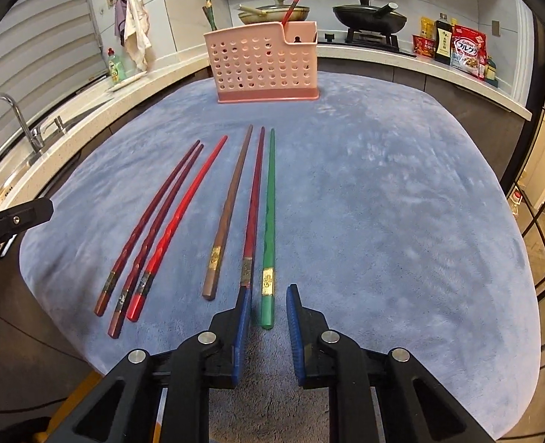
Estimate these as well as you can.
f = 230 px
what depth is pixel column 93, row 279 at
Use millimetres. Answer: 160
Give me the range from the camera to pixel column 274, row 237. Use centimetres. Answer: 17.2
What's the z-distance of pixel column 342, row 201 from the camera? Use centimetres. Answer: 19.1
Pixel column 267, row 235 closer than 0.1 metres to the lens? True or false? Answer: false
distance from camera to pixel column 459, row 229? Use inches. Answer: 6.2
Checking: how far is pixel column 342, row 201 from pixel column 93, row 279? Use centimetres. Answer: 23.5
